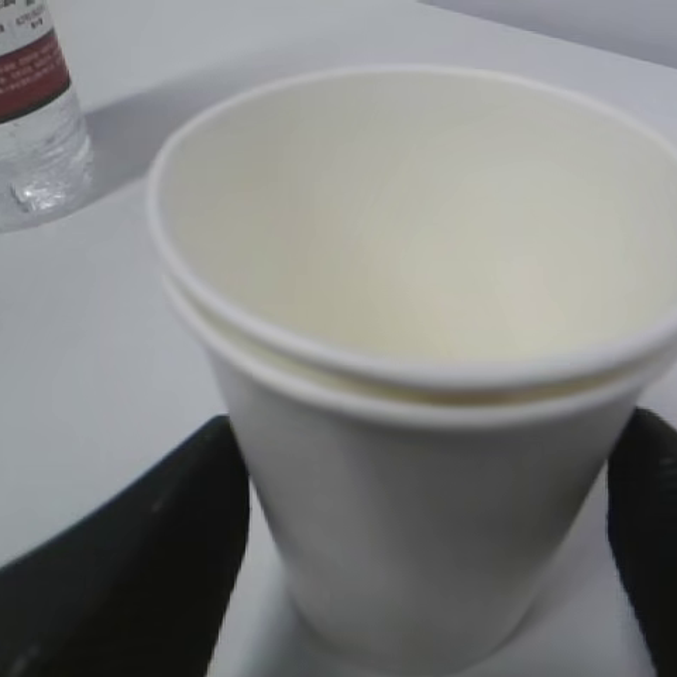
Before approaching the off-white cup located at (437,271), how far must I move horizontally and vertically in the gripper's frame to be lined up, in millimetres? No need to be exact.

2 to the right, 24 up

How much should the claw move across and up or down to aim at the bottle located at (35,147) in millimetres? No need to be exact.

125 to the left, 29 up

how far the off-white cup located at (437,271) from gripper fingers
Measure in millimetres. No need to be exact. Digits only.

38

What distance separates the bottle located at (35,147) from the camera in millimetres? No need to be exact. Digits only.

225

